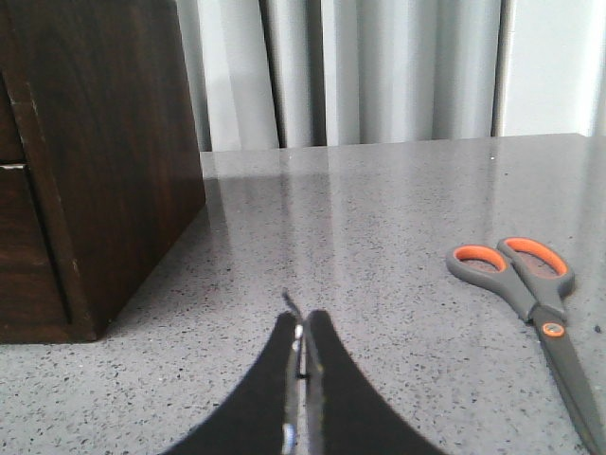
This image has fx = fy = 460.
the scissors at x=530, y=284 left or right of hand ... right
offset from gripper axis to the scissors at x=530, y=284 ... right by 14.5 cm, down by 7.4 cm
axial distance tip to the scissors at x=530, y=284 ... 16.3 cm
